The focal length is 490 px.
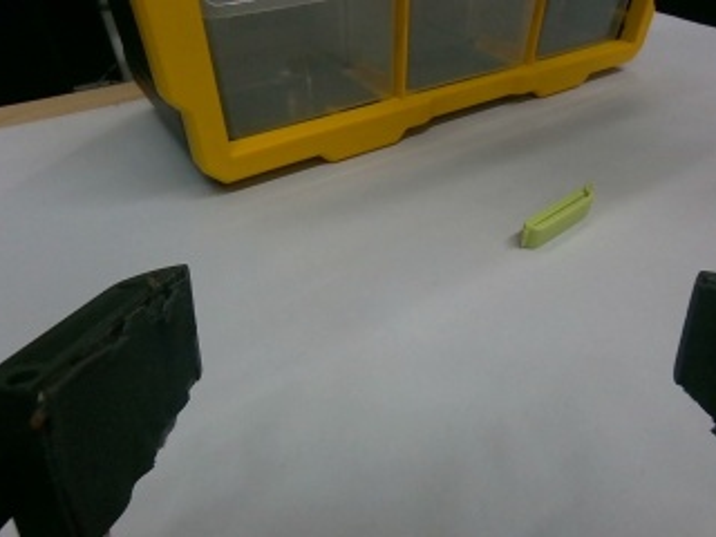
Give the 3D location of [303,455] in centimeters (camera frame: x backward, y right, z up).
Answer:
(-16.7, -1.8, -6.4)

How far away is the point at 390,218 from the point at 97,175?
0.180m

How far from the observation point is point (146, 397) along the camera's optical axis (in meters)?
0.078

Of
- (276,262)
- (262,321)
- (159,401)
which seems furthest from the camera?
(276,262)

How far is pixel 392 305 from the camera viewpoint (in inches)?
8.55

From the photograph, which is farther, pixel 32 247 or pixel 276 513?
pixel 32 247

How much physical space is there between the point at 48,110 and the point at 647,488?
1.413 ft

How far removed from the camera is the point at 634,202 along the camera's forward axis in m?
0.273

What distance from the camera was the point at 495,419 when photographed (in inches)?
6.85

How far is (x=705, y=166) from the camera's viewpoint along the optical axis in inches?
11.86

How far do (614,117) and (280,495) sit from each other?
0.350m

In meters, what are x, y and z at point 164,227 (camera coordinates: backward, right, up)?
(-0.262, -0.101, 0.022)

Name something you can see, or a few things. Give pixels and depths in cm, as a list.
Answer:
- small green clip [558, 215]: 24.6 cm

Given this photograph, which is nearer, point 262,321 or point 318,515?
point 318,515

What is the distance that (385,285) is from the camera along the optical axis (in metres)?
0.227

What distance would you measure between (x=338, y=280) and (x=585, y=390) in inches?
4.55

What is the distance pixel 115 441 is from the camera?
0.071 metres

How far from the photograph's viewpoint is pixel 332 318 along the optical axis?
0.696ft
